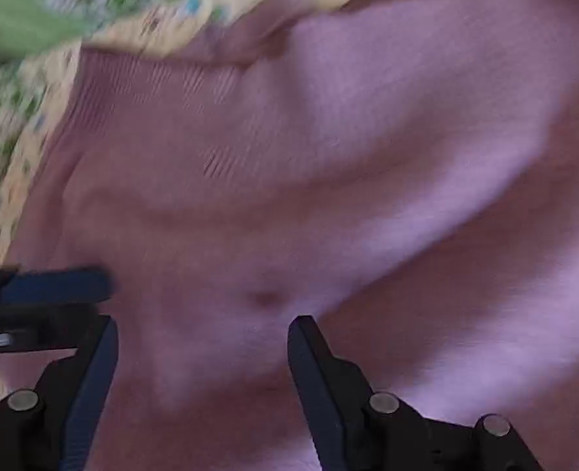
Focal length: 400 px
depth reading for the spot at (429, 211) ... 15.9 cm
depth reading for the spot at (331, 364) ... 9.7 cm
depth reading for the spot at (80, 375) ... 8.2 cm
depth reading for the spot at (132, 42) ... 35.1 cm
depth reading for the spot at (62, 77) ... 43.2 cm
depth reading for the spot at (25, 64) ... 50.6 cm
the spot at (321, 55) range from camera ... 20.7 cm
